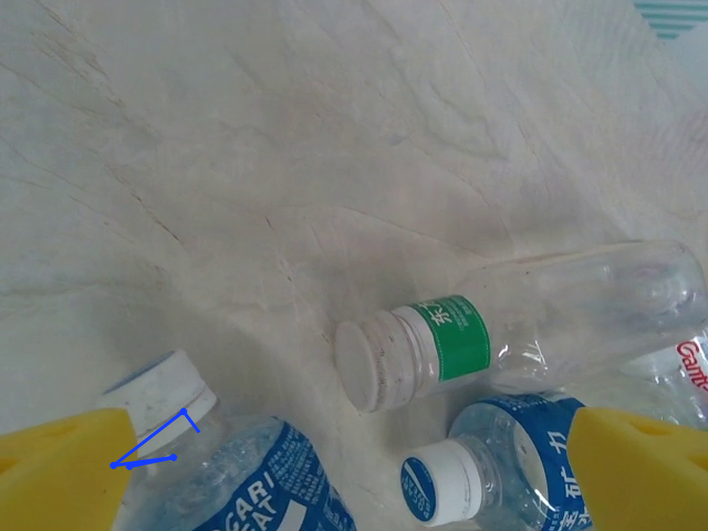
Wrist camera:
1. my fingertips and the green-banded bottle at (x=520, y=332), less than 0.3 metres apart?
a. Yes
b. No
a
